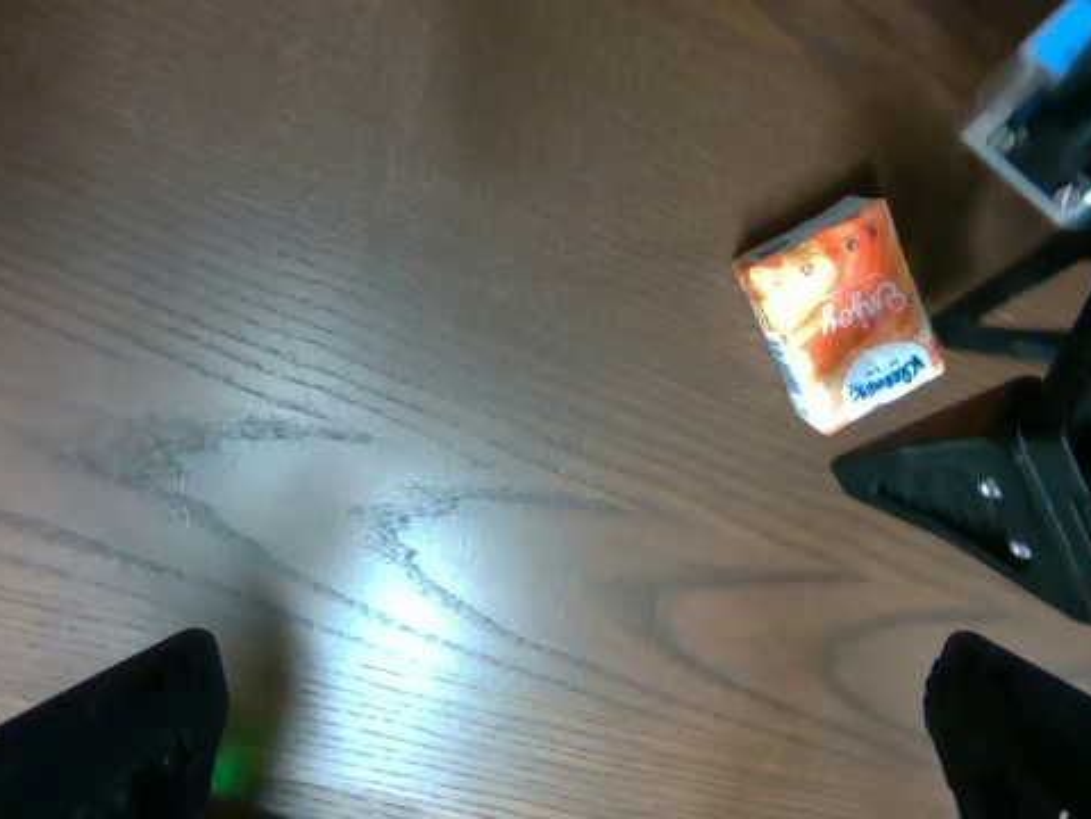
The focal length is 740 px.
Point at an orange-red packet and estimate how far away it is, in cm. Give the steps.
Location: (828, 283)
Edge pixels: (805, 225), (883, 401)
Apparent span = sqrt((883 - 805)^2 + (401 - 225)^2) = 193 px
Actual span ≈ 7.4 cm
Distance from the camera = focal length * actual span / apparent span = 740 * 7.4 / 193 = 28.4 cm
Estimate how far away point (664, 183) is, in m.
0.27
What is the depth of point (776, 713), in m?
0.35
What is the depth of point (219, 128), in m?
0.24
